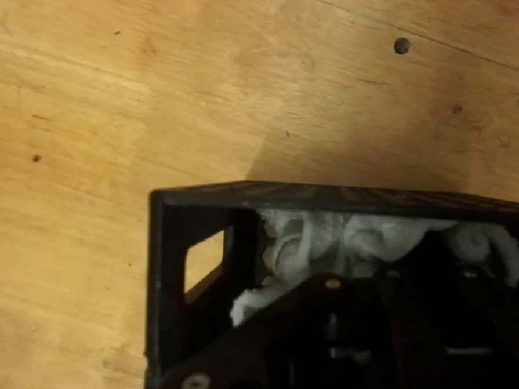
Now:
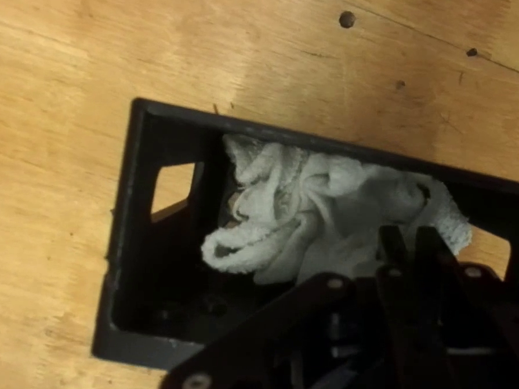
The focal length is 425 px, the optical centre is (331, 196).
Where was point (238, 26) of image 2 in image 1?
[294, 56]
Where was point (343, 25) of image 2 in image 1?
[398, 51]
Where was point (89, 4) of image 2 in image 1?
[152, 41]
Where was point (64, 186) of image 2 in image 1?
[124, 217]
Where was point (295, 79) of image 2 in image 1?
[350, 107]
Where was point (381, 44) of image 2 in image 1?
[437, 69]
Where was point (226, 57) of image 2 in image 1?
[282, 87]
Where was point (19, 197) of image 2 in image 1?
[81, 228]
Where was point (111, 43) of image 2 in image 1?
[172, 77]
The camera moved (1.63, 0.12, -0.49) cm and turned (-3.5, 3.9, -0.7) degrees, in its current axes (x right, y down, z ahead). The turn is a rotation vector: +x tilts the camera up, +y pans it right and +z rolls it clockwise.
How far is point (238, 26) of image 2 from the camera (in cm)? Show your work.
Same point in image 1: (294, 56)
Lens distortion: small
With the camera's turn undone = (294, 56) rotated by (3.5, -3.9, 0.7) degrees = (265, 25)
Parallax in x = 265 − 238 = 27 px
Pixels from centre = 265 − 331 = -66 px
Depth = (focal length × move right − pixels from centre × move ahead) / parallax = (425 × 1.63 − (-66) × (-0.49)) / 27 = (692.75 − 32.34) / 27 = 660.41 / 27 = 24.5 cm
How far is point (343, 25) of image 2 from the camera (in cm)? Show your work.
Same point in image 1: (398, 51)
Lens distortion: small
With the camera's turn undone = (398, 51) rotated by (3.5, -3.9, 0.7) degrees = (372, 23)
Parallax in x = 372 − 343 = 29 px
Pixels from centre = 372 − 331 = 41 px
Depth = (focal length × move right − pixels from centre × move ahead) / parallax = (425 × 1.63 − 41 × (-0.49)) / 29 = (692.75 − (-20.09)) / 29 = 712.84 / 29 = 24.6 cm
